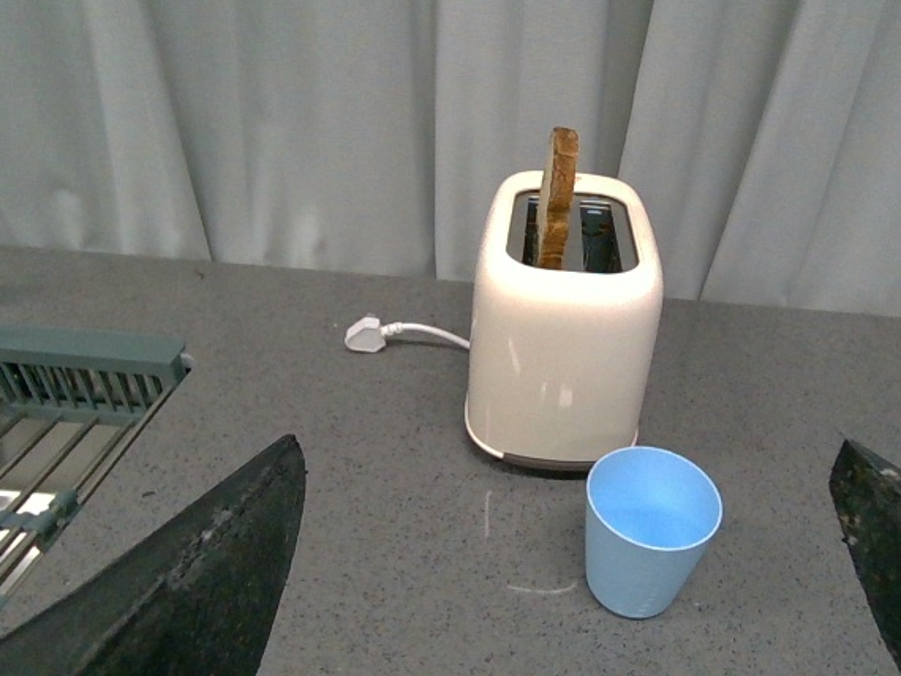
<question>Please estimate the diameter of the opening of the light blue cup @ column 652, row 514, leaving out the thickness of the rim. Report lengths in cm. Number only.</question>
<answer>7.5</answer>
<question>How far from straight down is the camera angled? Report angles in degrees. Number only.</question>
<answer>56</answer>
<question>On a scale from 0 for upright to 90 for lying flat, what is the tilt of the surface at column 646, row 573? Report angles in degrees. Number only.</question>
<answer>7</answer>
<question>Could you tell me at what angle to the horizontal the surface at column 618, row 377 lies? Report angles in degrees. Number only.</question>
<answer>88</answer>
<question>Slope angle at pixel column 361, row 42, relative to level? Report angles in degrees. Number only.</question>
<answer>89</answer>
